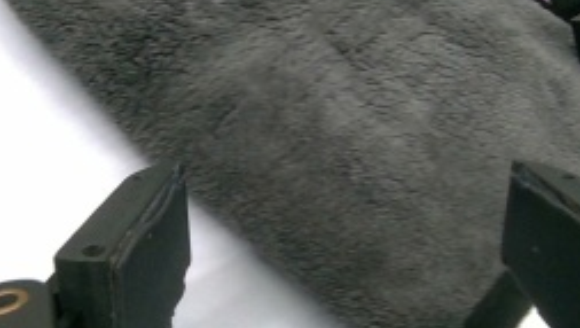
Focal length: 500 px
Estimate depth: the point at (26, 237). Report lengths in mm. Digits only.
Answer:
134
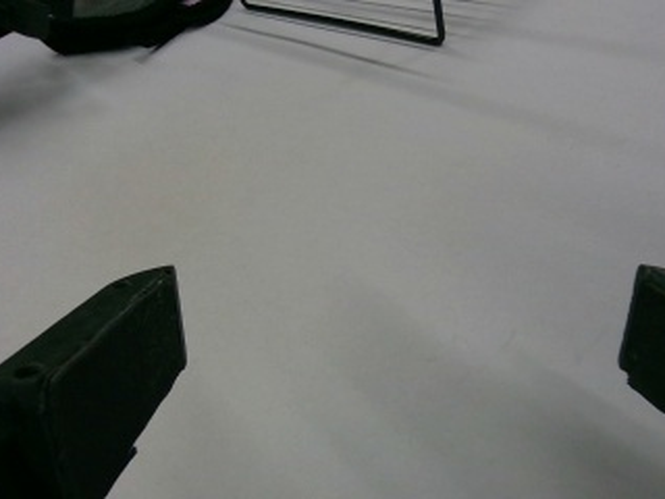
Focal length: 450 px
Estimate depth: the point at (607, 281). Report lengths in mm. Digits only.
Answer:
134
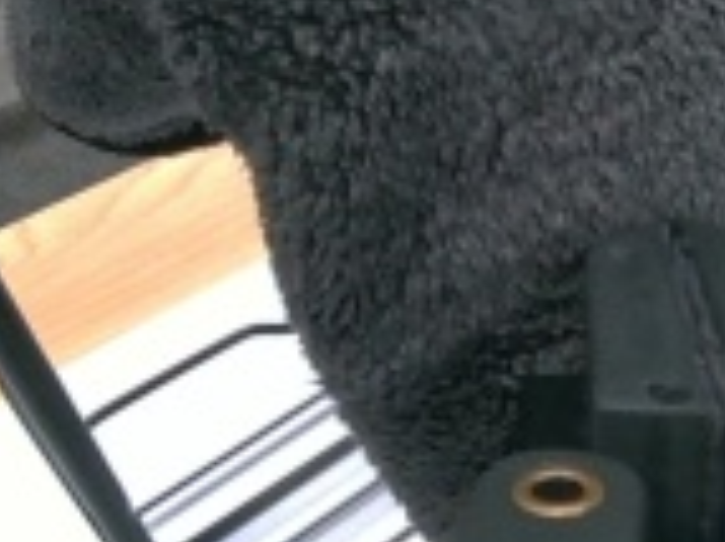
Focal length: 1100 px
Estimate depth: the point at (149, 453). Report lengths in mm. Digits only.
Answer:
368
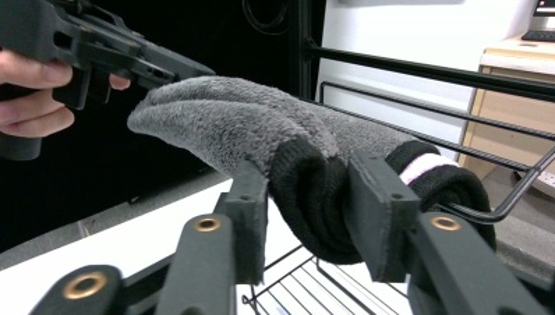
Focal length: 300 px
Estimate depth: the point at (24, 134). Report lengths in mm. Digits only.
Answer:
187
